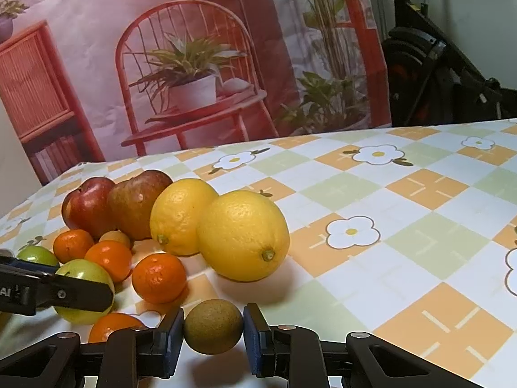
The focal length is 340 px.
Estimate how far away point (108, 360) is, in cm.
7.8
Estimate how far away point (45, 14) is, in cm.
69.0
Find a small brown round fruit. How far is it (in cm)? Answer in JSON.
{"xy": [212, 327], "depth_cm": 12.6}
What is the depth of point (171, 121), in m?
0.94
